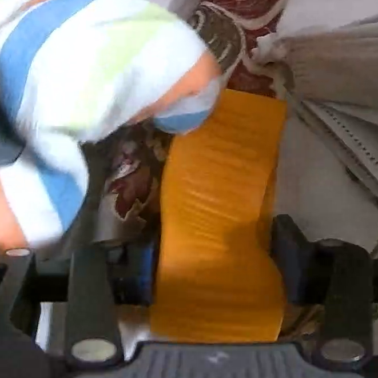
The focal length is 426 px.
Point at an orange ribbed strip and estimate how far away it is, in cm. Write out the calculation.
Position in the image: (214, 214)
Edge pixels: (161, 217), (272, 217)
Size in the image = 272 - 161 = 111 px
Real size ≈ 3.4 cm
Depth = focal length · real size / size in the image = 426 · 3.4 / 111 = 13.0 cm
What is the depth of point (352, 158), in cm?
15.5
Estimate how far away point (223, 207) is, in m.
0.125
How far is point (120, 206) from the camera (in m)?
0.151
